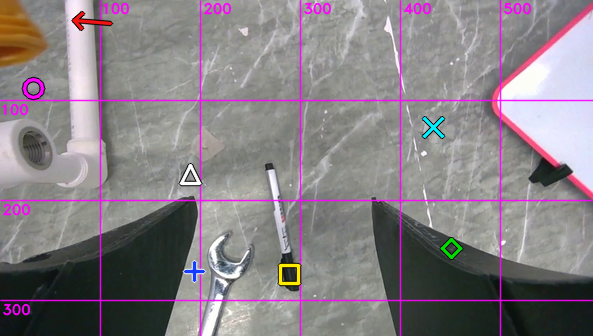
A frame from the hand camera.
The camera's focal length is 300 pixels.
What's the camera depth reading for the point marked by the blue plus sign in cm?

32.7 centimeters.

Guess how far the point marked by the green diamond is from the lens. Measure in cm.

8.7 centimeters.

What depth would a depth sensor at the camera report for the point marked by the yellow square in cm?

32.7 centimeters.

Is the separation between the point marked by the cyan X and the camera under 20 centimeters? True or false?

False.

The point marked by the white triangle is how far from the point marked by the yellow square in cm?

15.5 centimeters.

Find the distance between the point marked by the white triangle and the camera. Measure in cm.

33.6 centimeters.

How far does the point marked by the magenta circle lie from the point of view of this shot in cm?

33.1 centimeters.

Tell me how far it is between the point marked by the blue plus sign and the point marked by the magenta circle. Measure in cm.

27.0 centimeters.

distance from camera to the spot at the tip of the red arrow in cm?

31.4 centimeters.

